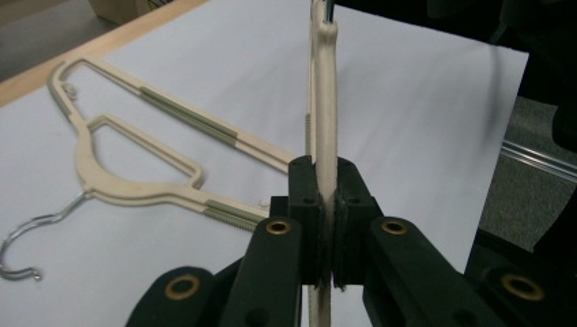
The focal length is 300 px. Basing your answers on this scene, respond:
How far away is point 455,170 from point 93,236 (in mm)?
328

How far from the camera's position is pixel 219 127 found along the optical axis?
1.017 ft

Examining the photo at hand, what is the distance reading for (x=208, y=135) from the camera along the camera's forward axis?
313 millimetres

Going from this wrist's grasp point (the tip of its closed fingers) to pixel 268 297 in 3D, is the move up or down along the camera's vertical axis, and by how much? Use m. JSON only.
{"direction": "down", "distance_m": 0.016}

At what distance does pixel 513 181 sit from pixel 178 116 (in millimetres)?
1152

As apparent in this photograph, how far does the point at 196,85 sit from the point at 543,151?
4.066ft

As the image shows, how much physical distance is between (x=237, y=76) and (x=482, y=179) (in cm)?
29.6

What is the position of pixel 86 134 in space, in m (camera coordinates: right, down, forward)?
(-0.211, -0.031, 0.306)

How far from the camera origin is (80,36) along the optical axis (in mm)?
1629

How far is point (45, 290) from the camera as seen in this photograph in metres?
0.216

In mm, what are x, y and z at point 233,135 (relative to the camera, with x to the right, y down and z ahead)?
(-57, -29, 302)

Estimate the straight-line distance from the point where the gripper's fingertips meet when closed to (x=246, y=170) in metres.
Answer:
0.177

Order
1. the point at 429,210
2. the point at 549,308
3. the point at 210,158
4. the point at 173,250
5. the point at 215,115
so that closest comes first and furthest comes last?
1. the point at 549,308
2. the point at 173,250
3. the point at 429,210
4. the point at 210,158
5. the point at 215,115

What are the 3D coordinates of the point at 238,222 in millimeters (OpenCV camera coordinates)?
(-42, 49, 246)

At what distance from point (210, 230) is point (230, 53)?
0.269 m

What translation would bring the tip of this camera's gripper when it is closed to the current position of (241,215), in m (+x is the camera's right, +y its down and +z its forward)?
(-0.049, 0.036, 0.133)

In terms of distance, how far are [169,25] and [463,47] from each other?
0.445 m

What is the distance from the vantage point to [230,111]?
13.29 inches

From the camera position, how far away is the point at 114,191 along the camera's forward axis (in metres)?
0.261

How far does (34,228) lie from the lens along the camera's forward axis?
24.7 cm

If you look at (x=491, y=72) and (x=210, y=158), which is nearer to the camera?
(x=210, y=158)

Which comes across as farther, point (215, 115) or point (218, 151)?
point (215, 115)

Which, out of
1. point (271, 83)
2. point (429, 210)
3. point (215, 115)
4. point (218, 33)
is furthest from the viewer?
point (218, 33)

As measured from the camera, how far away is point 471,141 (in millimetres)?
305

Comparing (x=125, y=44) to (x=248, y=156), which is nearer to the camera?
(x=248, y=156)

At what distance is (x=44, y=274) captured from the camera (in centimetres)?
22.3

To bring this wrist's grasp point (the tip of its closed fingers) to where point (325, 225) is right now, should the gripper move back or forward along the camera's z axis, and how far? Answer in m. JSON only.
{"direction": "back", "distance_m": 0.024}
